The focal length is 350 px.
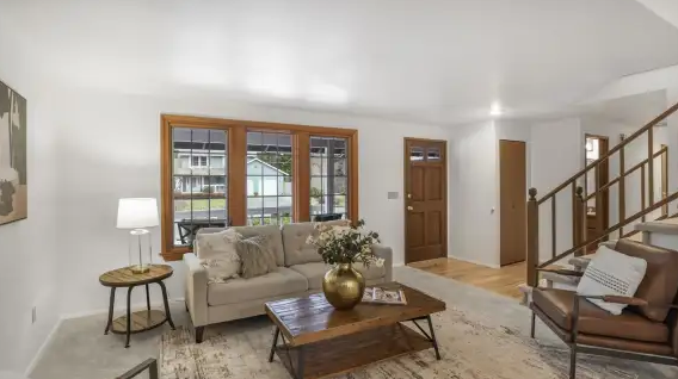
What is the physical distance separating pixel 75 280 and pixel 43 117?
1648 mm

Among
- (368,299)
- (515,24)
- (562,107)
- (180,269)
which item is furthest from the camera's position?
(562,107)

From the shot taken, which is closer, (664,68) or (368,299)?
(368,299)

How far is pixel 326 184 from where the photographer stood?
5036 mm

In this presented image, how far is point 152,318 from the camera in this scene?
10.6 ft

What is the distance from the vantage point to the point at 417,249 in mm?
5813

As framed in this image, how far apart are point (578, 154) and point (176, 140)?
18.5 feet

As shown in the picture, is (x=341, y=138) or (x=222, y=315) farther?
(x=341, y=138)

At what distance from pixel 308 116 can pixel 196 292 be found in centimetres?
280

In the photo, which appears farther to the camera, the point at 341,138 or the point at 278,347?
the point at 341,138

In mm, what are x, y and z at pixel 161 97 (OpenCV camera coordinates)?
(-1979, -1030, 3801)

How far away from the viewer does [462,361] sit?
257 cm

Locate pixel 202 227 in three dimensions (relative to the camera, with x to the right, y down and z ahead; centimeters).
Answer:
(-165, 45, 412)

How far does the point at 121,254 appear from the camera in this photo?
12.0 feet

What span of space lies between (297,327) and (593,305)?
6.91ft

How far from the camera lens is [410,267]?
17.9 feet

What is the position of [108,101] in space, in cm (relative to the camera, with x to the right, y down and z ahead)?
(-243, -92, 357)

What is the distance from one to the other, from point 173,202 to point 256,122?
54.6 inches

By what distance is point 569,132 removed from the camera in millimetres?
5415

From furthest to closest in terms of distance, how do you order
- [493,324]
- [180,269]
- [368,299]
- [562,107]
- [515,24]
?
[562,107]
[180,269]
[493,324]
[368,299]
[515,24]

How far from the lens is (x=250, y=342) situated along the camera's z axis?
9.46 ft

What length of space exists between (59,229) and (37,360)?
1.32 metres

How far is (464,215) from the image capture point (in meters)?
5.94
